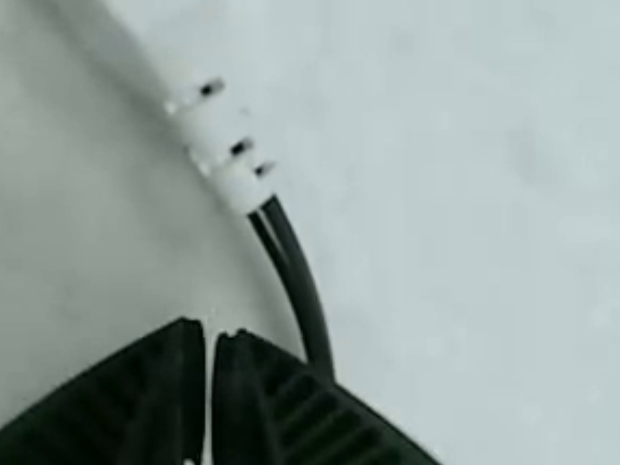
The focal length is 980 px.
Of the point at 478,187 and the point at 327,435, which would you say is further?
the point at 478,187

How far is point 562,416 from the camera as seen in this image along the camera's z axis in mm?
140

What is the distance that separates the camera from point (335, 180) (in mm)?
129

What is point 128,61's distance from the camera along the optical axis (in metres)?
0.10

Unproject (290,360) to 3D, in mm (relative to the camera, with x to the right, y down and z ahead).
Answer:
(-2, 16, 122)

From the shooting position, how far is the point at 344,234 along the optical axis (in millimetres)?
131

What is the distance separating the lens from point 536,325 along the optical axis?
137mm

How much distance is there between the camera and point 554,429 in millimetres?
140

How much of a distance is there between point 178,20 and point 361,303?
48 mm

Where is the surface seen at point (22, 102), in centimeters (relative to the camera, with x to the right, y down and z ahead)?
(-3.6, -1.6, 12.1)

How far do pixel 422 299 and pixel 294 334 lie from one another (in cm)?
1.8

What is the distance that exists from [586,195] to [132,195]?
0.06 m

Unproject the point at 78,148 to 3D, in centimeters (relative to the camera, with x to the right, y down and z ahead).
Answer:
(-3.0, -1.1, 12.3)

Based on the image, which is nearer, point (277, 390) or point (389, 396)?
point (277, 390)

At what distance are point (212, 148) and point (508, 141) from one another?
1.68 inches

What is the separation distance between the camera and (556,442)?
5.55 inches

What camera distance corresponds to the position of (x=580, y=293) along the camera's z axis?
136mm

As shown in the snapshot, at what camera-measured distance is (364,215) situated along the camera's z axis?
0.13 m

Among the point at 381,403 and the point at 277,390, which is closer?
the point at 277,390

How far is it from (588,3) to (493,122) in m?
0.02
